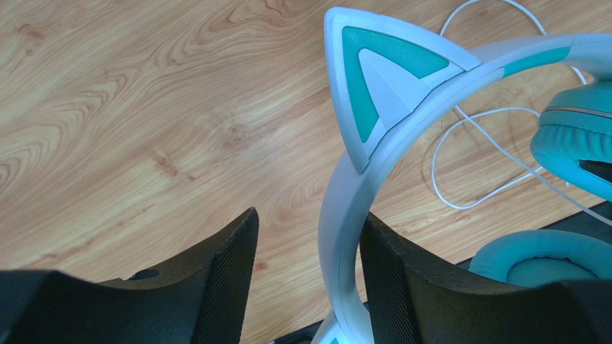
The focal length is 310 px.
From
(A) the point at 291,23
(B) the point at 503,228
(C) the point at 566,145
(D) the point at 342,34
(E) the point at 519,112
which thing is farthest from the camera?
(B) the point at 503,228

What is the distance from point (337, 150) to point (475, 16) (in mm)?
188

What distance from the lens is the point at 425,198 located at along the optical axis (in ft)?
1.195

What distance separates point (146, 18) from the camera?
304 mm

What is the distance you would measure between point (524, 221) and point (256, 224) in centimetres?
36.6

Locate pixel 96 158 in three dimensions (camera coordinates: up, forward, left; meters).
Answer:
(0.019, 0.354, 0.246)

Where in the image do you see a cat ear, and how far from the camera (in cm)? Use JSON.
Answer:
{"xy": [373, 79], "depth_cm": 10.0}

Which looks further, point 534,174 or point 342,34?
point 534,174

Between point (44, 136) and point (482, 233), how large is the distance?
0.525 meters

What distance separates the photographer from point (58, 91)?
329 mm

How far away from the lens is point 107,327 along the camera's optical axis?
0.044 m

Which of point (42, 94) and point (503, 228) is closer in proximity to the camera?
point (42, 94)

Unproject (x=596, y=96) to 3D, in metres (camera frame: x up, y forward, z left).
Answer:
(0.030, 0.119, -0.110)

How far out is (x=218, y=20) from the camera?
0.996ft

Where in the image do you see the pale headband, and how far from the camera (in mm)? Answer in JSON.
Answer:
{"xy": [344, 237], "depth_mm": 114}

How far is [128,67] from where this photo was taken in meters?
0.320

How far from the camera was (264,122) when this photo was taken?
1.106ft

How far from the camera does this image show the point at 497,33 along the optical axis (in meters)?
0.303

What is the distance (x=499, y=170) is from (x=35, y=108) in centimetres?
52.0
